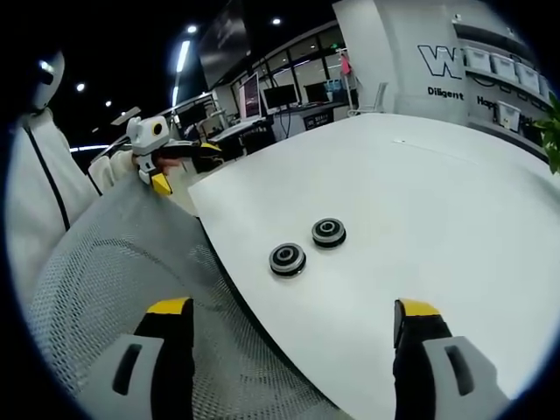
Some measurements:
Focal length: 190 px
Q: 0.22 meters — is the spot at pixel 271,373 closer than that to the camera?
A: Yes
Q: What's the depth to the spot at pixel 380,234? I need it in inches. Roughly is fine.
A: Roughly 9 inches
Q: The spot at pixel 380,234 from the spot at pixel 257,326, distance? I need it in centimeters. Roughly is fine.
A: Roughly 19 centimeters
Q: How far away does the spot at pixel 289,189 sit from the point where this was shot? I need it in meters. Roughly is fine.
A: Roughly 0.38 meters
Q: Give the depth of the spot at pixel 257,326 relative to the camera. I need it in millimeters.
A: Roughly 180 millimeters
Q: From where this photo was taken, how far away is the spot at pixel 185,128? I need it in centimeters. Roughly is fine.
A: Roughly 323 centimeters
